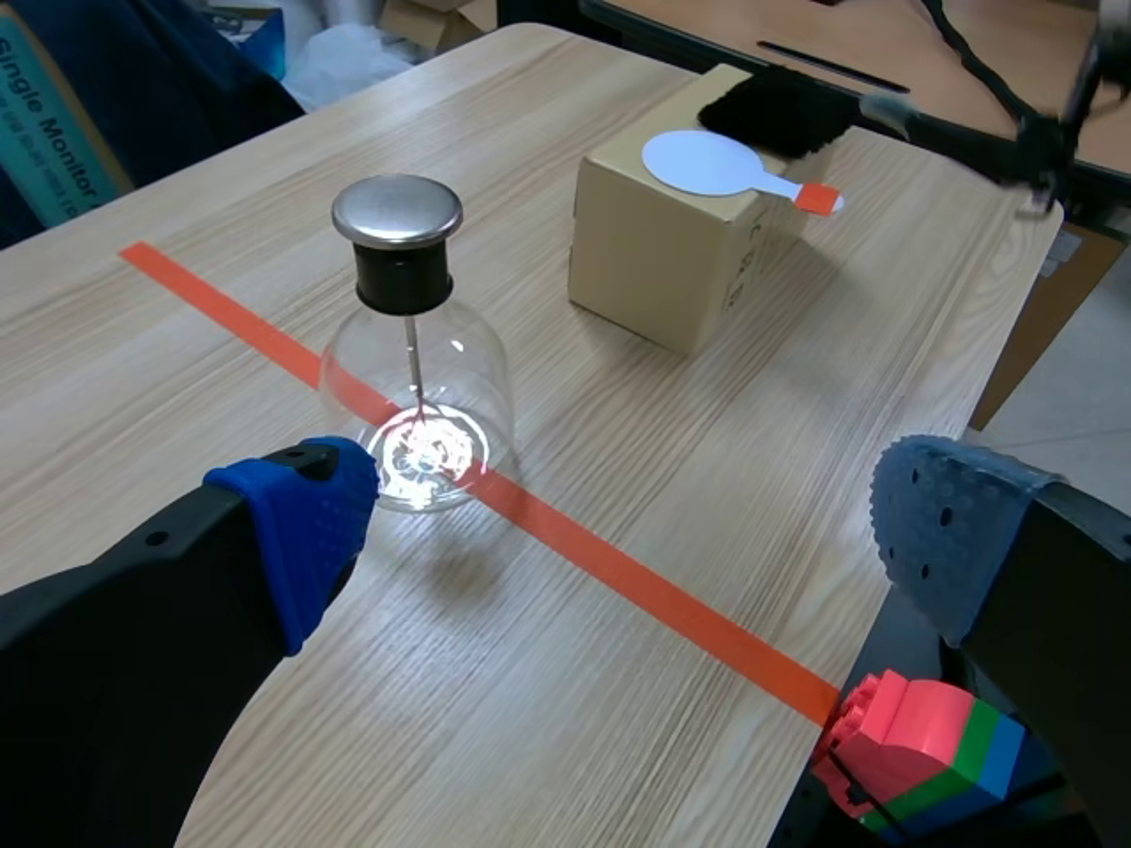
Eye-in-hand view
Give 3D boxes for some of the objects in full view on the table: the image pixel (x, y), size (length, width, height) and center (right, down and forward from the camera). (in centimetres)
clear glass bottle: [416, 377], [7.8, 5.6, 15.6], [-6.7, -2.2, 31.6] cm

